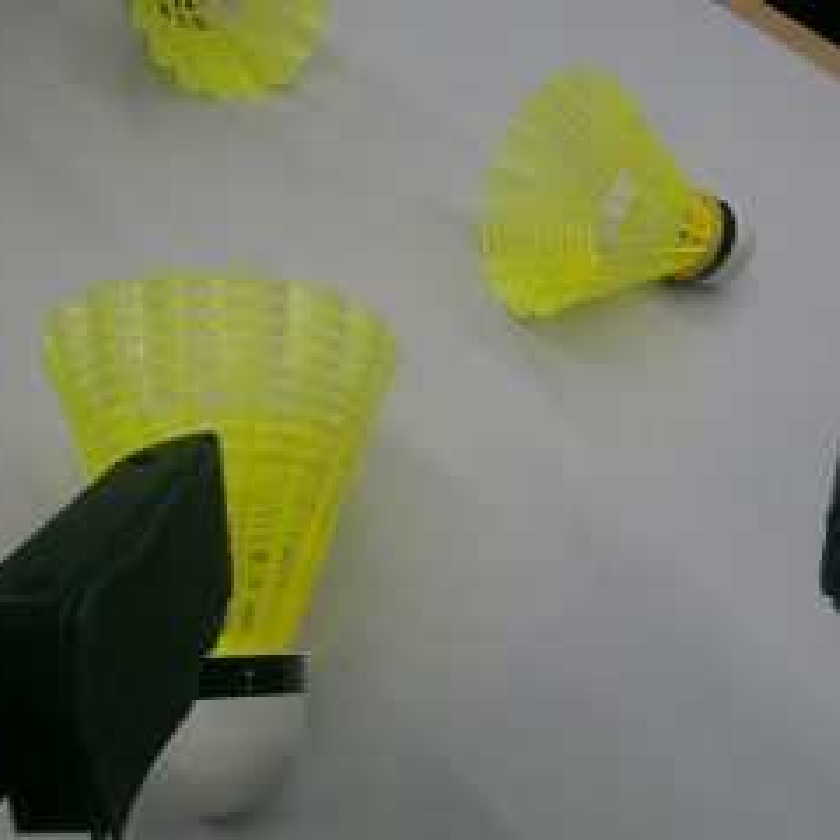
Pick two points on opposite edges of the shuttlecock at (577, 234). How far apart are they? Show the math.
Physical size: about 5.8 cm
Endpoints: (505, 300), (666, 154)
Apparent size = sqrt((666 - 505)^2 + (300 - 154)^2) = 217 px
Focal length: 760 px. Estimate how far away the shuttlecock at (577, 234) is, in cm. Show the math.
Depth = focal length * physical size / apparent size = 760 * 5.8 / 217 = 20.3 cm
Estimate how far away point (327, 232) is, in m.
0.221
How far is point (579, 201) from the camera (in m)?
0.234
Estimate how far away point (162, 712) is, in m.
0.074
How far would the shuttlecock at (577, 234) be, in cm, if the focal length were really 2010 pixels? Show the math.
Depth = focal length * physical size / apparent size = 2010 * 5.8 / 217 = 53.7 cm
